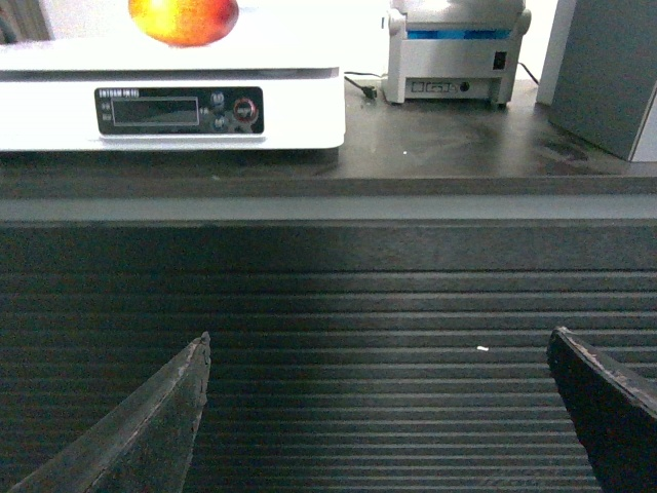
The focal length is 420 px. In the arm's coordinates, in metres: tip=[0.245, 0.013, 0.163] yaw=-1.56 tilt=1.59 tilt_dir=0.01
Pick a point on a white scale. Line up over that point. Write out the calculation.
White scale: at (263, 87)
Where the gripper would land: (364, 459)
Gap right in the image ≈ -0.068 m
Gap up in the image ≈ 0.258 m
Image right, in the arm's axes = (cos(yaw), sin(yaw)) = (cos(-1.56), sin(-1.56)) = (0.011, -1.000)
Image up, in the arm's axes = (-sin(yaw), cos(yaw)) = (1.000, 0.011)
Move = gap right · image right + gap up · image up = -0.068 · (0.011, -1.000) + 0.258 · (1.000, 0.011) = (0.257, 0.071) m
Goal = tip + move = (0.245, 0.013) + (0.257, 0.071) = (0.502, 0.084) m
Length of the move = √(0.257² + 0.071²) = 0.267 m
Already lined up (within 0.02 m)? 0.267 ≥ 0.02, so no
